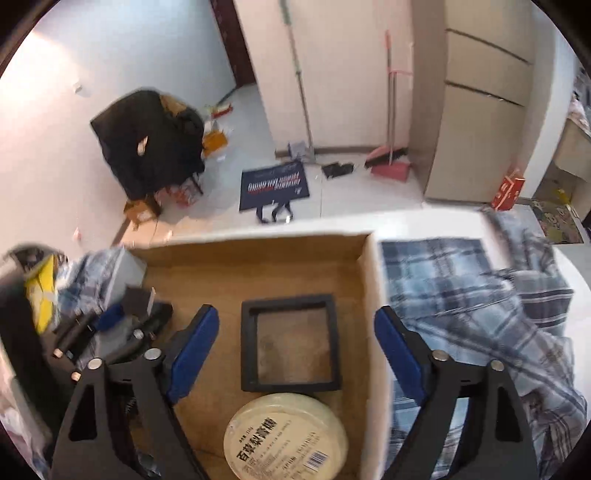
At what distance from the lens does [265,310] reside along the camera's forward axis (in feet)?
0.526

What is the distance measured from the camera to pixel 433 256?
7.17 inches

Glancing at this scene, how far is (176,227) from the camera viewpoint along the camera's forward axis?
138.9 cm

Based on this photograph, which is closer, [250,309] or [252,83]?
[250,309]

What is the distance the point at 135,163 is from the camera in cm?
100.6

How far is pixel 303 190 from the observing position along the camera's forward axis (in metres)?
1.344

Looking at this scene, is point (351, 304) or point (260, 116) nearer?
point (351, 304)

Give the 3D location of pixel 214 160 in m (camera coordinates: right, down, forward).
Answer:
(-0.694, -0.741, 1.776)

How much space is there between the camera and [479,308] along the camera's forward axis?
0.438 ft

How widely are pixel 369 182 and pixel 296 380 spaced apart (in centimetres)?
132.8

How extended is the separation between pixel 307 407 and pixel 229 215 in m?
1.339

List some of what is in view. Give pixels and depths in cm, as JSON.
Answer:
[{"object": "black frame case", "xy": [290, 345], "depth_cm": 15.9}]

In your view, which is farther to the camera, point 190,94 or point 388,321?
point 190,94

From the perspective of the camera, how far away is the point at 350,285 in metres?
0.175

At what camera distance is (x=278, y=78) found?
1.073 meters

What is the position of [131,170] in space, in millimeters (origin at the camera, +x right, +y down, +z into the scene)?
(-950, -446, 1016)

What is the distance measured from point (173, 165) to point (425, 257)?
1295 millimetres

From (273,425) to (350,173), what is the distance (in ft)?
4.712
